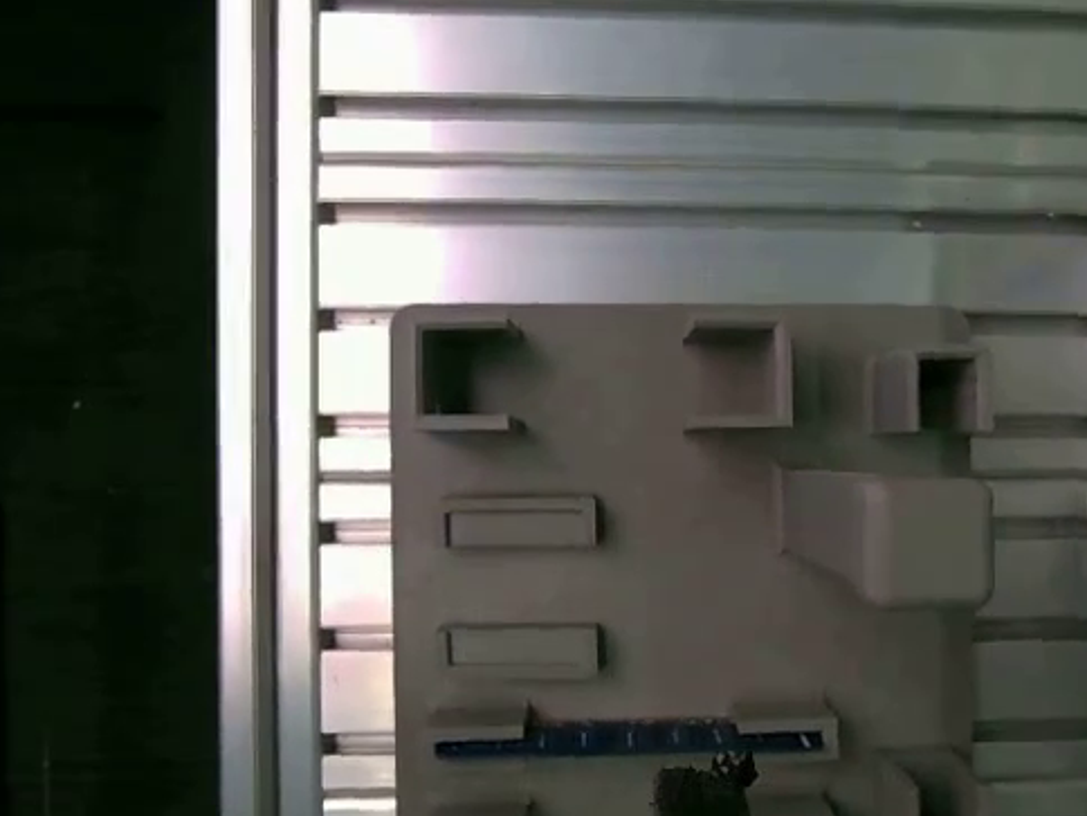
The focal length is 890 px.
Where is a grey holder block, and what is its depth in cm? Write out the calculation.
Location: (908, 540)
Edge pixels: (882, 605), (887, 479)
Size in the image = √((887 − 882)² + (605 − 479)²) = 126 px
Physical size ≈ 2.8 cm
Depth = focal length × physical size / size in the image = 890 × 2.8 / 126 = 19.8 cm
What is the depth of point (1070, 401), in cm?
34.6
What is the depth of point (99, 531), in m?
1.099
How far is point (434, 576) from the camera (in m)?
0.326
